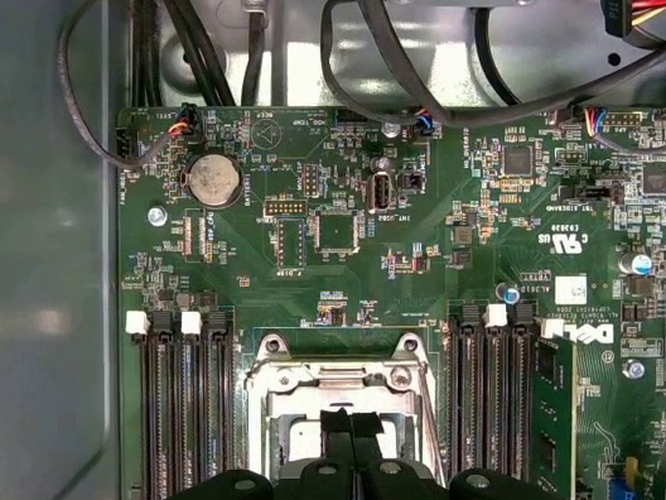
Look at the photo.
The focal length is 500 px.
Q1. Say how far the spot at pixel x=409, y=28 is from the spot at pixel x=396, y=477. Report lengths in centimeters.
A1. 18.0 cm.

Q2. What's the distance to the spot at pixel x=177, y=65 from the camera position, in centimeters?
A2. 21.2 cm.

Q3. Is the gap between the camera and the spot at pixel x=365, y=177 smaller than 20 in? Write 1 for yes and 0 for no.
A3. 1

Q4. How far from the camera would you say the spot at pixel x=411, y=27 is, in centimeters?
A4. 21.3 cm.

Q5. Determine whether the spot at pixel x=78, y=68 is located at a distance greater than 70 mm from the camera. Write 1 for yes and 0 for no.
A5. 1

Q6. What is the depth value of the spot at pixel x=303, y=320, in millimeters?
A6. 202 mm.

